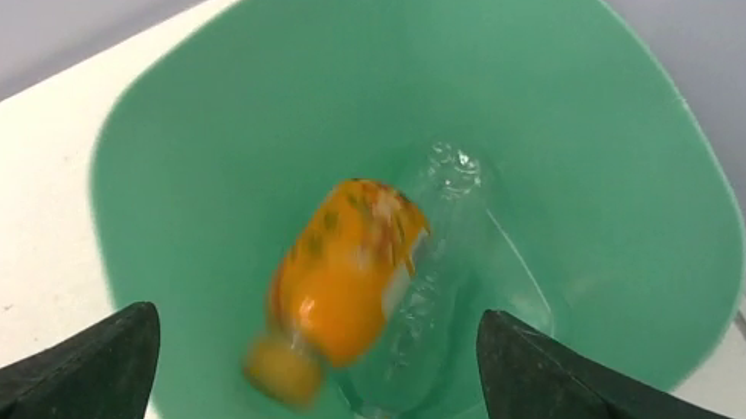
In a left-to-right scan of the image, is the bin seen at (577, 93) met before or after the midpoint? after
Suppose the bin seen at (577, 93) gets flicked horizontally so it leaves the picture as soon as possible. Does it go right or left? right
